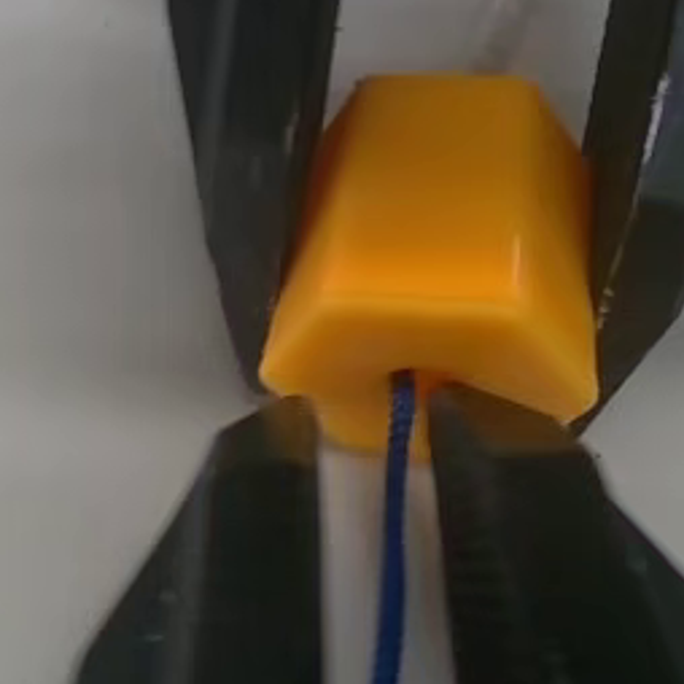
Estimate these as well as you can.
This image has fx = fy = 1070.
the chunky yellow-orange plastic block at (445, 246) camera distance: 9.4 centimeters
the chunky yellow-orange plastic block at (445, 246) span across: 2.8 centimeters
